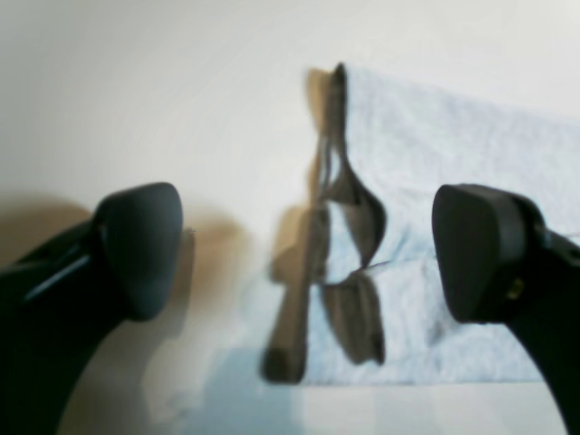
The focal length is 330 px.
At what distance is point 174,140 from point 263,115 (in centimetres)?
4.6

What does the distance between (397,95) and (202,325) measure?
166 mm

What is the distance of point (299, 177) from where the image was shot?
6.88 inches

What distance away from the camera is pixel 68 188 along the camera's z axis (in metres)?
0.151

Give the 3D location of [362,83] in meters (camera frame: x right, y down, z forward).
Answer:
(0.042, -0.077, 0.187)

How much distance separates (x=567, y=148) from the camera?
0.220 metres

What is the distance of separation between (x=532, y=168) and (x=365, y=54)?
13.8 centimetres

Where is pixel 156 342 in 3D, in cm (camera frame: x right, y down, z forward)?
(-6.0, 5.6, 15.2)

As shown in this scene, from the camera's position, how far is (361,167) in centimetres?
18.2

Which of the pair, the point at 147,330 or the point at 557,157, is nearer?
the point at 147,330

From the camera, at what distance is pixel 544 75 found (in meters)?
0.222

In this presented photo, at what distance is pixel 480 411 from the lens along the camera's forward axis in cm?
17.9

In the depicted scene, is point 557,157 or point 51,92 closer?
point 51,92

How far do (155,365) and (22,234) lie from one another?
0.078m

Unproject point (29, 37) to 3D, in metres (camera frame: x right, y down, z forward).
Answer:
(-0.114, -0.079, 0.151)

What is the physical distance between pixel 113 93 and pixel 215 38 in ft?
0.189

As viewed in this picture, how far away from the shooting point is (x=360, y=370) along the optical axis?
6.59 inches

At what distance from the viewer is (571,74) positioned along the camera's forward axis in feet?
0.750

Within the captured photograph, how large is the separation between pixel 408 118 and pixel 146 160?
14.6 cm

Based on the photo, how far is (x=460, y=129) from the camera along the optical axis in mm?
202
